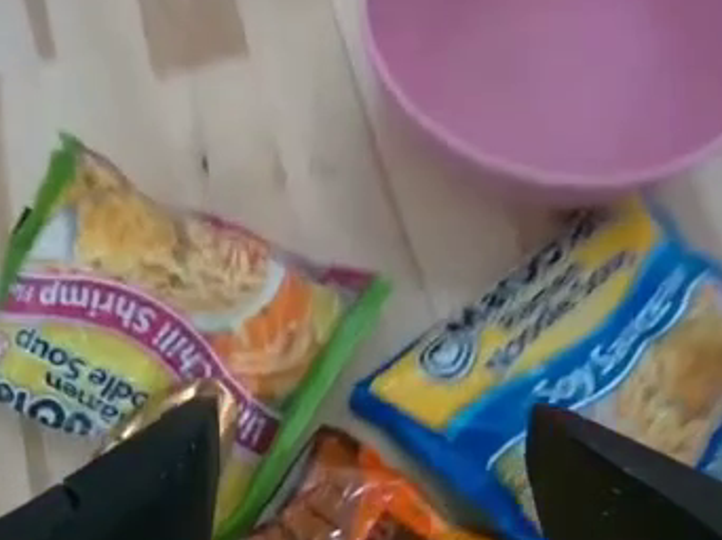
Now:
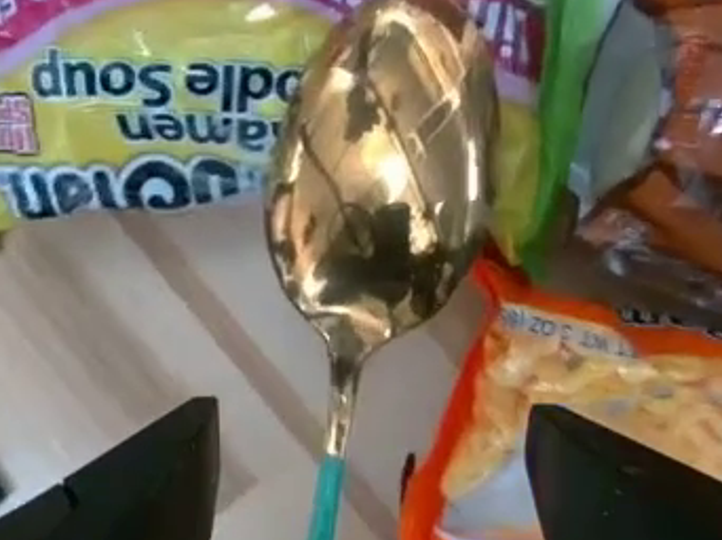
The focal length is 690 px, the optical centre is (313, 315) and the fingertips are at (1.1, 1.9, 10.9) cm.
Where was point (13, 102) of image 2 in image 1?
[1, 337]
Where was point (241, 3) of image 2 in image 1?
[135, 352]
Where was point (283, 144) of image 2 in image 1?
[121, 425]
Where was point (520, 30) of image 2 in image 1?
[257, 427]
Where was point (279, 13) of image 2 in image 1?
[151, 365]
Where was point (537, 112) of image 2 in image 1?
[253, 469]
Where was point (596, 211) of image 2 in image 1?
[256, 534]
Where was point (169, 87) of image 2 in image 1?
[80, 373]
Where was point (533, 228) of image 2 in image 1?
[225, 527]
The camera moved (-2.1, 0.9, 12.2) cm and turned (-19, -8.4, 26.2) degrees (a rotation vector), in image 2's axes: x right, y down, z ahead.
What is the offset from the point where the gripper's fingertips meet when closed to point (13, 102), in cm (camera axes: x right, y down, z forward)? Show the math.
In image 1: (1, 337)
Lens distortion: small
Without the rotation = (1, 337) rotated by (19, 8.4, -26.2) degrees = (99, 226)
Disparity in y = 226 − 102 = 124 px
Pixels from centre = 226 − 315 = -89 px
Depth = (focal length × move down − pixels from centre × move ahead) ÷ disparity = (690 × 0.9 − (-89) × 12.2) ÷ 124 = (621 − (-1085.8)) ÷ 124 = 1706.8 ÷ 124 = 13.8 cm
Right of the camera = (x − centre x) × depth ÷ focal length = (13 − 313) × 13.8 ÷ 690 = -6.0 cm
Down from the camera = (y − centre y) × depth ÷ focal length = (102 − 315) × 13.8 ÷ 690 = -4.3 cm
Offset = (right, down, depth) − fingertips = (-6.0, -4.3, 13.8) − (1.1, 1.9, 10.9) = (-7.1, -6.2, 2.9) cm
Between the fingers? no
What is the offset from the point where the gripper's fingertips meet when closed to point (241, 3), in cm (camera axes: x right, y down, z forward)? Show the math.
In image 1: (135, 352)
Lens distortion: small
Without the rotation = (135, 352) rotated by (19, 8.4, -26.2) degrees = (217, 181)
Disparity in y = 181 − 3 = 178 px
Pixels from centre = 181 − 315 = -134 px
Depth = (focal length × move down − pixels from centre × move ahead) ÷ disparity = (690 × 0.9 − (-134) × 12.2) ÷ 178 = (621 − (-1634.8)) ÷ 178 = 2255.8 ÷ 178 = 12.7 cm
Right of the camera = (x − centre x) × depth ÷ focal length = (241 − 313) × 12.7 ÷ 690 = -1.3 cm
Down from the camera = (y − centre y) × depth ÷ focal length = (3 − 315) × 12.7 ÷ 690 = -5.7 cm
Offset = (right, down, depth) − fingertips = (-1.3, -5.7, 12.7) − (1.1, 1.9, 10.9) = (-2.4, -7.6, 1.8) cm
Between the fingers? no
